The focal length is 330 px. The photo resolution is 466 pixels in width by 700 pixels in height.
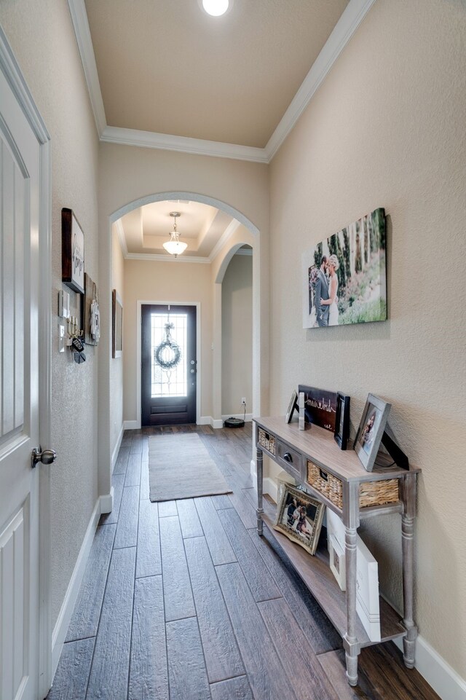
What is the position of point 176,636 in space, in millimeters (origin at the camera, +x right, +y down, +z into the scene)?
(-259, 1316, 1526)

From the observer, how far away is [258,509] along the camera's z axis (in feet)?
7.57

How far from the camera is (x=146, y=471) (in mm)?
3566

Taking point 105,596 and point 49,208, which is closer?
point 49,208

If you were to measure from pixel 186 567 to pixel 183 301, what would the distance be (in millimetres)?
4290

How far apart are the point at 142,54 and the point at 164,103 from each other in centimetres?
39

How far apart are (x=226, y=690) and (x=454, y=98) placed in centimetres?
235

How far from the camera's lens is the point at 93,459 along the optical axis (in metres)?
2.48

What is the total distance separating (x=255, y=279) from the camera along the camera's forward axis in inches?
122

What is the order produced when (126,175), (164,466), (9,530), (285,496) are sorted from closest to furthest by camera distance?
(9,530) < (285,496) < (126,175) < (164,466)

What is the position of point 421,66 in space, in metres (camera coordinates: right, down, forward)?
(0.75, -1.13, 1.32)

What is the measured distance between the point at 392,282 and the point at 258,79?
1683 millimetres

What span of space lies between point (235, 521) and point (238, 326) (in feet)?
12.4

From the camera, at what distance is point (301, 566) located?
175cm

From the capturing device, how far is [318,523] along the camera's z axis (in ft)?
6.19

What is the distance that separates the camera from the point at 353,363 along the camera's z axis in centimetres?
180

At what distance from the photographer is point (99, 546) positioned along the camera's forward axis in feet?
7.29

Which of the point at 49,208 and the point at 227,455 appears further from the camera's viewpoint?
the point at 227,455

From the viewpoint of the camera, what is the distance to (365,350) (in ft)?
5.56

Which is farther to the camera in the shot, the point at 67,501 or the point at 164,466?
the point at 164,466

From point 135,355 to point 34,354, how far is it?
4.39 metres

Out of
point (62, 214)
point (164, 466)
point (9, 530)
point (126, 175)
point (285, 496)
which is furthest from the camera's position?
point (164, 466)

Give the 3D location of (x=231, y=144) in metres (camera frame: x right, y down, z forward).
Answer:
(-0.01, -1.75, 2.83)
